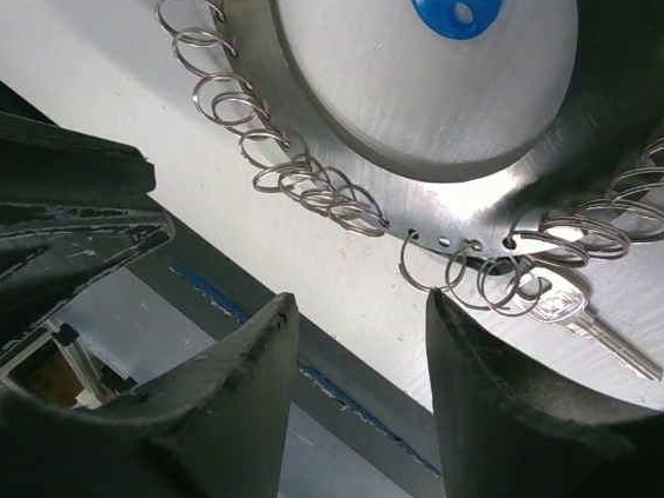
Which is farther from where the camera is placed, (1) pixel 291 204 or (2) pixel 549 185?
(1) pixel 291 204

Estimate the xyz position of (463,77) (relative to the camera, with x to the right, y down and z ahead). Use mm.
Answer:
(33, -44, 125)

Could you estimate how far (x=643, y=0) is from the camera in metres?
0.090

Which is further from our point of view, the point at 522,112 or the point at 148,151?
the point at 148,151

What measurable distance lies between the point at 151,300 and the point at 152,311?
0.94 inches

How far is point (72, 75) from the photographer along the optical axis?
247mm

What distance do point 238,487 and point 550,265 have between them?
4.26 inches

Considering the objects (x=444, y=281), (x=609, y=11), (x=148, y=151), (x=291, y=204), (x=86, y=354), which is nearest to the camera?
(x=609, y=11)

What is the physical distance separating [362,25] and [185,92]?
0.310 feet

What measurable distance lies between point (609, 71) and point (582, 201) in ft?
0.116

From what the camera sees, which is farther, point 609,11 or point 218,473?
point 609,11

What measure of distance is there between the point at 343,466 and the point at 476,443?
355mm

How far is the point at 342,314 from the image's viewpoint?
0.241m

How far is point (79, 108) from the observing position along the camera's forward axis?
0.871 feet

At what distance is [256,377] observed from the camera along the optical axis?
0.293 feet

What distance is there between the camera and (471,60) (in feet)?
0.398

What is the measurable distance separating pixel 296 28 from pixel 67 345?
0.712 metres

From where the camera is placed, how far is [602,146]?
112mm

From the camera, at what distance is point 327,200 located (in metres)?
0.183

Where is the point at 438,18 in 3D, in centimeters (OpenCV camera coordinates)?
(2.5, -5.5, 11.6)

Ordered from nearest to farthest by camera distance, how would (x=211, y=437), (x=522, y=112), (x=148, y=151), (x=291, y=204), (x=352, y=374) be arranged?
(x=211, y=437)
(x=522, y=112)
(x=291, y=204)
(x=148, y=151)
(x=352, y=374)

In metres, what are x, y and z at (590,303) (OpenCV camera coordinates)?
(0.078, 0.016, 0.148)

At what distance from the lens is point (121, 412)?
0.065m
